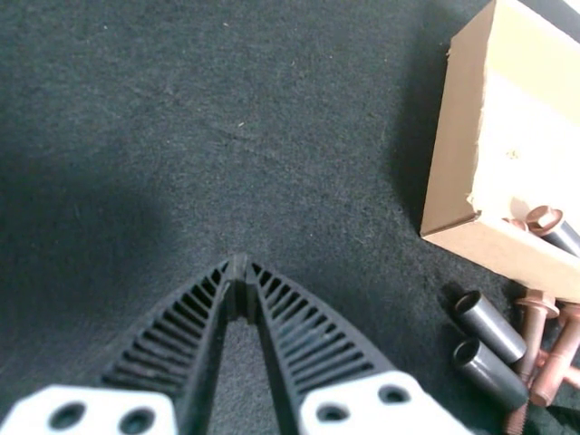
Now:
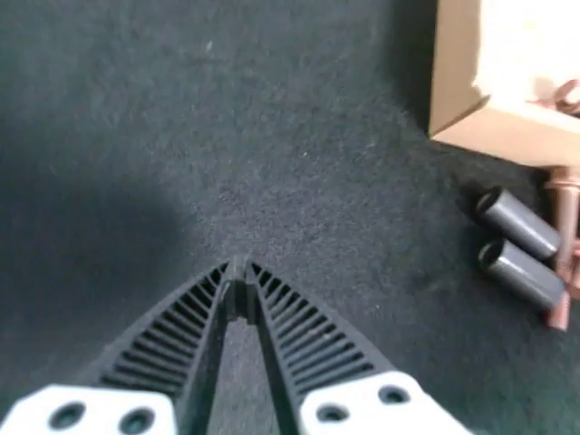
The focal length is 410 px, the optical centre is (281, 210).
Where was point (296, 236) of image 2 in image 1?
hidden
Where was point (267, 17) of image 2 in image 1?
[294, 109]
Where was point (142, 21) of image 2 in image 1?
[185, 93]
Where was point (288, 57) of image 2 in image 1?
[307, 147]
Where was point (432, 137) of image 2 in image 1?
[423, 236]
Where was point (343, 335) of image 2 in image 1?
on the gripper
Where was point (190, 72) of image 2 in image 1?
[220, 145]
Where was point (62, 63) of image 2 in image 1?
[107, 118]
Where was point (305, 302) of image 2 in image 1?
on the gripper
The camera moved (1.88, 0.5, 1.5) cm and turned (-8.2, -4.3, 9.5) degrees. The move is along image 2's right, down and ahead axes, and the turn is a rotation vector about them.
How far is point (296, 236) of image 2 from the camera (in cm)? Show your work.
In image 1: hidden, so can't triangulate
Estimated depth ≈ 18.1 cm
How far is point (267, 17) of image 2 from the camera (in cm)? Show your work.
In image 1: (294, 109)
Lens distortion: small
With the camera's turn undone = (294, 109) rotated by (8.2, 4.3, -9.5) degrees = (303, 40)
Shift in x = 303 - 267 = 36 px
Pixels from centre = 303 - 281 = 22 px
Depth = (focal length · move right - pixels from centre · move ahead) / shift = (410 · 1.88 - 22 · 1.5) / 36 = (770.8 - 33) / 36 = 737.8 / 36 = 20.5 cm
